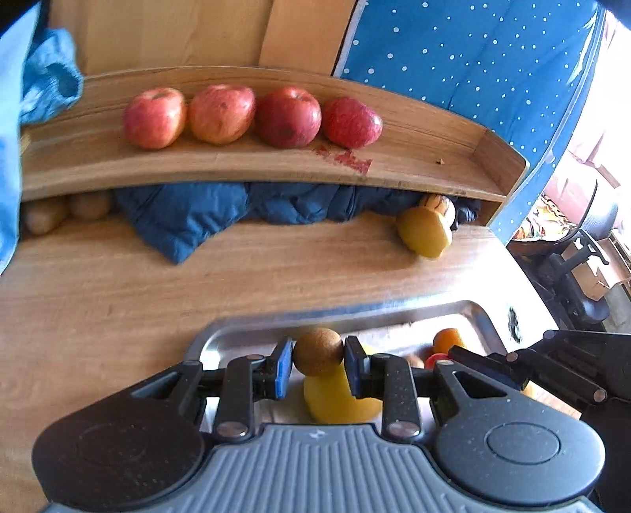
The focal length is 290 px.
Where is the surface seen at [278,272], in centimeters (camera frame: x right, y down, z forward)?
(-3.6, 0.0, 26.3)

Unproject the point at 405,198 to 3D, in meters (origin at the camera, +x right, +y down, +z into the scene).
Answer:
(0.111, -0.094, 0.354)

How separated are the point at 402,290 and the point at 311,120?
19.1cm

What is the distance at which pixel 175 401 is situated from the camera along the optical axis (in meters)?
0.067

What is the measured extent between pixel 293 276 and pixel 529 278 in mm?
1875

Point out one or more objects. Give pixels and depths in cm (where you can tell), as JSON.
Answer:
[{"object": "yellow fruit", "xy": [424, 233], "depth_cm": 30.2}, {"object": "orange fruit", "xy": [448, 340]}, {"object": "raised wooden shelf", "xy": [237, 166], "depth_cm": 24.1}, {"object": "dark blue cloth", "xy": [205, 213], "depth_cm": 24.4}, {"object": "steel tray", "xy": [245, 330], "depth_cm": 20.4}, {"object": "small round brown fruit", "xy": [318, 351], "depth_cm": 13.4}]

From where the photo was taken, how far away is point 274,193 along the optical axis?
27.7 centimetres

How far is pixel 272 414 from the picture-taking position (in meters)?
0.181

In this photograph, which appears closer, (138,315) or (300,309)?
(138,315)

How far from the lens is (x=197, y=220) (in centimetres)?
24.4

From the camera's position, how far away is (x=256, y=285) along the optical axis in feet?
0.814

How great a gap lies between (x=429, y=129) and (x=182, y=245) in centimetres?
36.6

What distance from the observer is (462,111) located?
0.377 m

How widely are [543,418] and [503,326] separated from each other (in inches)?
11.59

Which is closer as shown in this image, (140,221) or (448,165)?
(140,221)

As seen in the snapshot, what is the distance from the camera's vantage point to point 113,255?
0.222 metres

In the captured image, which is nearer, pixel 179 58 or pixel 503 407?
pixel 503 407

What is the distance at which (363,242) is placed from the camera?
0.319m
